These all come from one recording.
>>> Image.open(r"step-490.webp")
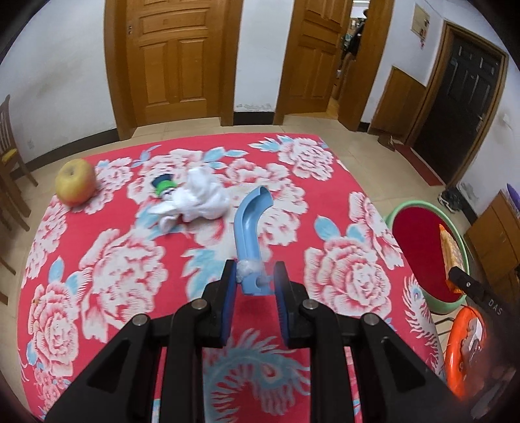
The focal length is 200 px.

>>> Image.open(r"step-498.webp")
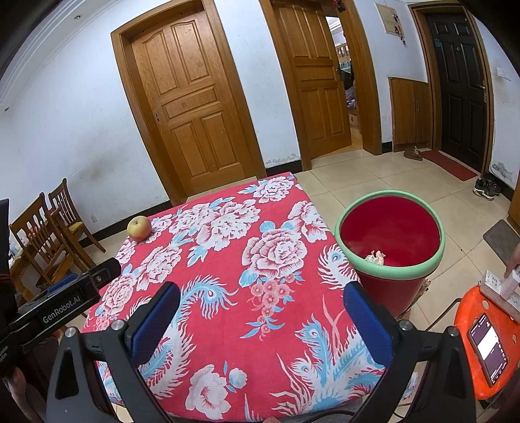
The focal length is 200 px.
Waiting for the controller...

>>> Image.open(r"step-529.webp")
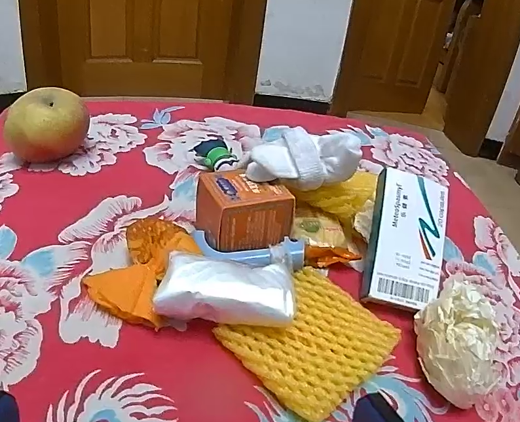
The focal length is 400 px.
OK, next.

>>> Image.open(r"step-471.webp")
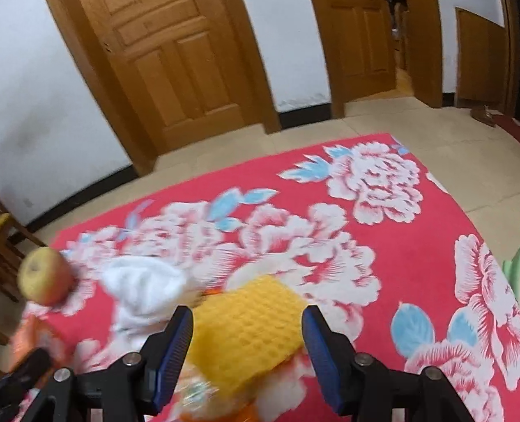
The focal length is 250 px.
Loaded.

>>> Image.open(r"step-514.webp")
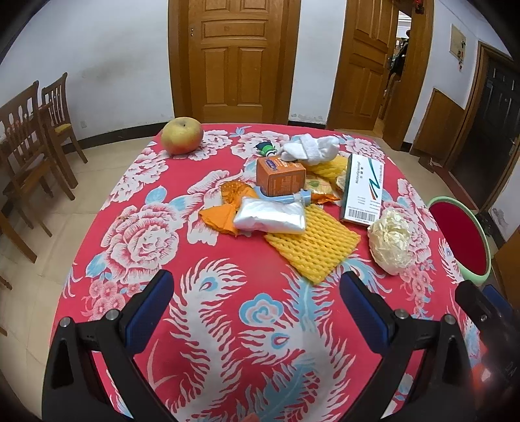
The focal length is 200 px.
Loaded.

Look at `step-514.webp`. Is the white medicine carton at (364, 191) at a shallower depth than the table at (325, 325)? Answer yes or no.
no
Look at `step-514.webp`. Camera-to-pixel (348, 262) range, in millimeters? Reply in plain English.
198 millimeters from the camera.
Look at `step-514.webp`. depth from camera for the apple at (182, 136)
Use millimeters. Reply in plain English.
Maybe 291 millimeters.
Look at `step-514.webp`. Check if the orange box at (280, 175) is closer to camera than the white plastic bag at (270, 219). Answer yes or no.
no
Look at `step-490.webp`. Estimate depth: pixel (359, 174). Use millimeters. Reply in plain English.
Around 1311 millimeters.
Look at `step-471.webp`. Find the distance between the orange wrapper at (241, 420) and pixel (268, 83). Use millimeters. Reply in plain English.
Looks like 1504 millimeters.
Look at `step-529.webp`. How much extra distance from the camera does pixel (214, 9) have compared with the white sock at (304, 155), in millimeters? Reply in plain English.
1373 millimeters, approximately.
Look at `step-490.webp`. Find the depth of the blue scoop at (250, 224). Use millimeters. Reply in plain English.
Around 142 millimeters.
